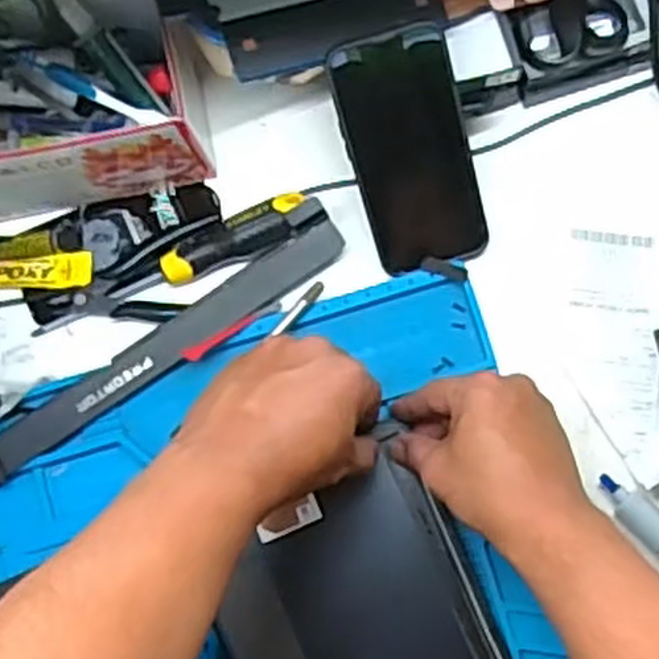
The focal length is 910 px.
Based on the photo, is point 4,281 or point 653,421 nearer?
point 653,421

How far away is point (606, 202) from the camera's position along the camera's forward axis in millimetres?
616

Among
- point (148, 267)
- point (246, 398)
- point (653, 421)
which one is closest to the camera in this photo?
point (246, 398)

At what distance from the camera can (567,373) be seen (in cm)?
59.5

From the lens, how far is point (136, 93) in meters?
0.604

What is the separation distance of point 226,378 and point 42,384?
0.608ft

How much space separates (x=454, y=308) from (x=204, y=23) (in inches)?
9.21

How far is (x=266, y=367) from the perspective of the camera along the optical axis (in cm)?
49.6

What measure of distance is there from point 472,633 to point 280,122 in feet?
1.224

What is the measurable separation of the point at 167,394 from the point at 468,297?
20.9cm

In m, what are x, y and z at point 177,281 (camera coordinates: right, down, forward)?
(-0.100, -0.030, 0.622)

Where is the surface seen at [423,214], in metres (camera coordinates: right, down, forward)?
(0.062, -0.075, 0.602)

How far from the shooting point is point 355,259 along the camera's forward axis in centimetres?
61.8

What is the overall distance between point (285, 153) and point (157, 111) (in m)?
0.095

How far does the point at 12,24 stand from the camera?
576 millimetres

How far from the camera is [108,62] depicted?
599 mm

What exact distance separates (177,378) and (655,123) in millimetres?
369

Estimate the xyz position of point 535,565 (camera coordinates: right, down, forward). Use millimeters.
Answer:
(105, 120, 446)

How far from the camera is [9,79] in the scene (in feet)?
1.941

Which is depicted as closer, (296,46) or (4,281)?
(296,46)

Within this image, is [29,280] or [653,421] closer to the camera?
[653,421]

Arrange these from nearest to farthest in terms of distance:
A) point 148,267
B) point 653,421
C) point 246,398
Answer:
point 246,398, point 653,421, point 148,267

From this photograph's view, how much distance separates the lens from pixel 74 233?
2.123 ft
